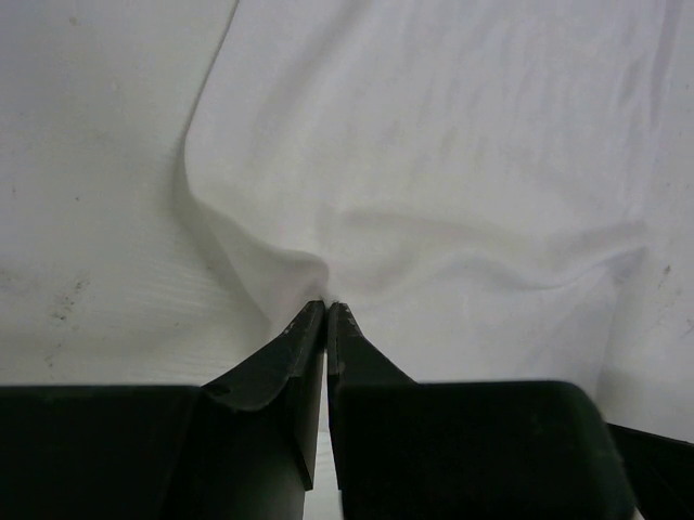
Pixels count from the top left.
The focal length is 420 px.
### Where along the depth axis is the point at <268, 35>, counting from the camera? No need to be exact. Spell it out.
One hundred eighty-nine millimetres.

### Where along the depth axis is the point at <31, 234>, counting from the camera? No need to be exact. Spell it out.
One hundred fifty-four millimetres.

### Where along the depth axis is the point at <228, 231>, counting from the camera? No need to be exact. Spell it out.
One hundred eighty-eight millimetres.

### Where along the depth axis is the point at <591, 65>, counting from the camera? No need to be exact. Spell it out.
Two hundred ninety-seven millimetres.

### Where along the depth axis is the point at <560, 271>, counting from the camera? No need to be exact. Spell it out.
Three hundred millimetres.

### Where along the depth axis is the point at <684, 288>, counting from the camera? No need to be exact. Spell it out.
Three hundred ninety millimetres.

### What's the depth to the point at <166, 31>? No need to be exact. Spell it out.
One hundred seventy millimetres.

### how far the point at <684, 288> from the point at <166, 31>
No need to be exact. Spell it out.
Four hundred sixty-five millimetres.

